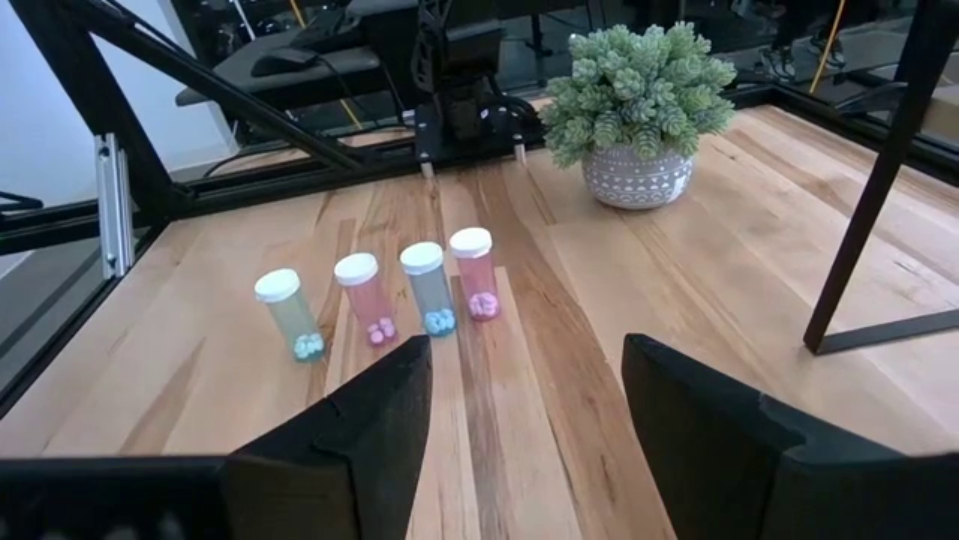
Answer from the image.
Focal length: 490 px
Which side border of the image, left or right, has more space between it and the grey patterned pot at pixel x=637, y=185?
A. right
B. left
-> B
If the grey patterned pot at pixel x=637, y=185 were pushed directly toward the centre of the photo, which way would it move in the image, right or left?
A. left
B. right
-> A
